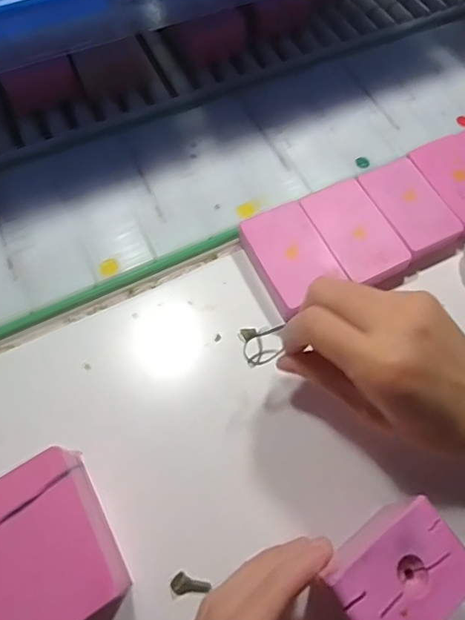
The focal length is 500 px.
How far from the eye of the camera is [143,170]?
347 mm

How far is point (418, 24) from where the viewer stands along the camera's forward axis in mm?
411

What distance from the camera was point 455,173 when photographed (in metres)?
0.327

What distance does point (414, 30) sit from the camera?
1.333ft

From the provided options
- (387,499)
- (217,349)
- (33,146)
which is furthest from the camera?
(33,146)

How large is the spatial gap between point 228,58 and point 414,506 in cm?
35.3

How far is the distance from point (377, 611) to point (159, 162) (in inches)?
11.00

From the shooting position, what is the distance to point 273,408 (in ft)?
0.959

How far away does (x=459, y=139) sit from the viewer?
0.340 m

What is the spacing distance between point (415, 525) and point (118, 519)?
0.479 feet

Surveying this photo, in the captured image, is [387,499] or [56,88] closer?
[387,499]

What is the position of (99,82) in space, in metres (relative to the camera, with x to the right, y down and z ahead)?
(-0.101, -0.173, 0.367)

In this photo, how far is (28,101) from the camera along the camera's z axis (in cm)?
37.2

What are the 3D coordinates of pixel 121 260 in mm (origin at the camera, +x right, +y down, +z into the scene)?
(-69, -33, 321)

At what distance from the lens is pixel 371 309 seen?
9.12 inches

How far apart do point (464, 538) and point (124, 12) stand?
334mm

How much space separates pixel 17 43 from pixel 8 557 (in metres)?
0.252

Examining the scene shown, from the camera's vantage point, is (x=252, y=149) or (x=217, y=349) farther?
(x=252, y=149)

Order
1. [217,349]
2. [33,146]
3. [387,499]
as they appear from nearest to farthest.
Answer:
[387,499] → [217,349] → [33,146]

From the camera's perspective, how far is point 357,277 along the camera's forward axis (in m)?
0.301

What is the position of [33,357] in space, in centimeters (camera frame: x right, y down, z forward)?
(-11.3, 2.4, 30.9)

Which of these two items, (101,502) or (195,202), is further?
(195,202)

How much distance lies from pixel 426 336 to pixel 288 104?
23.1 cm
